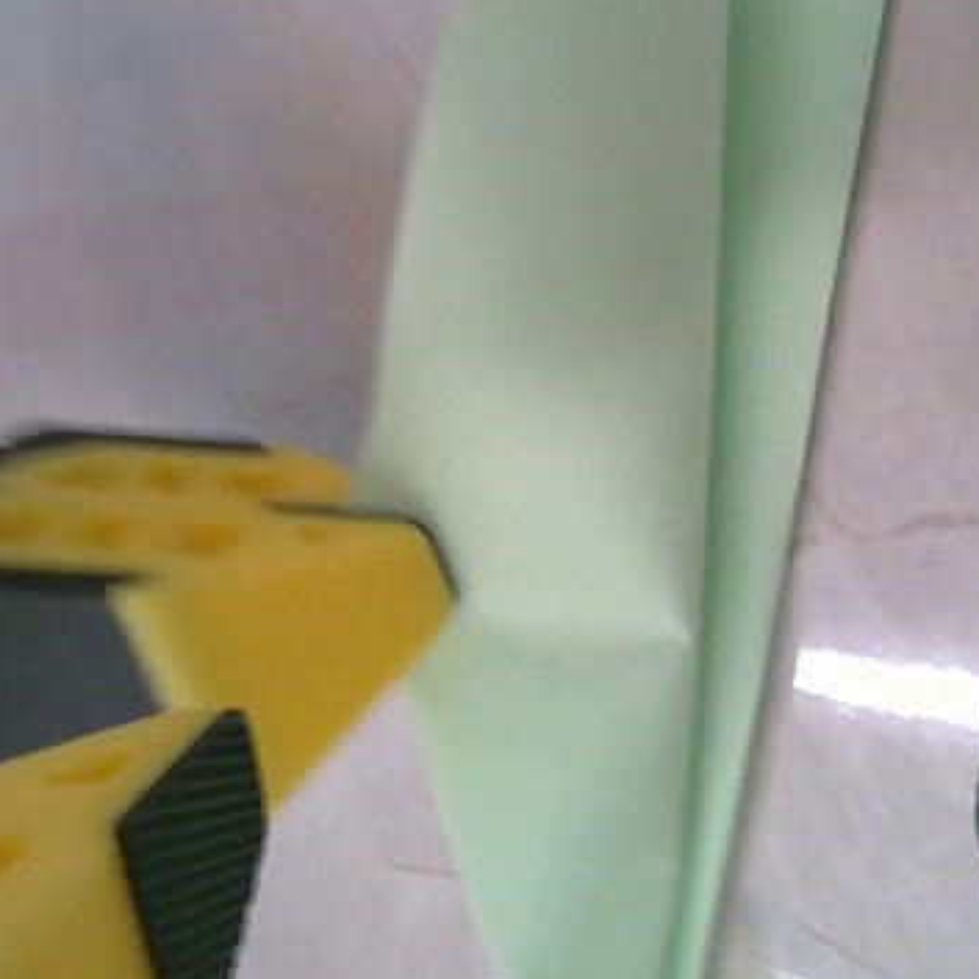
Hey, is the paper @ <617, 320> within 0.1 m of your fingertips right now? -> yes
